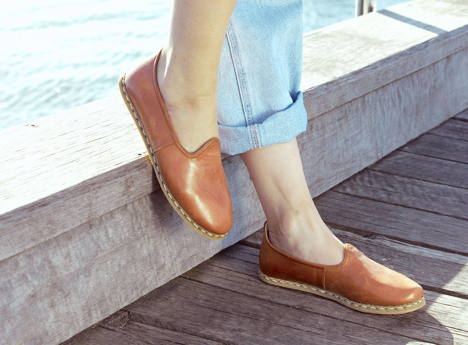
Tell me which of the surface at <241, 244> and the leather loafer on wooden plank at <175, 161> is more distant from the lens.
Answer:
The surface at <241, 244>
The surface at <229, 78> is how far from the camera? Use cm. No need to be exact.
Answer:
106 cm
is the rolled jean cuff closer than 300 cm to the camera
Answer:
Yes
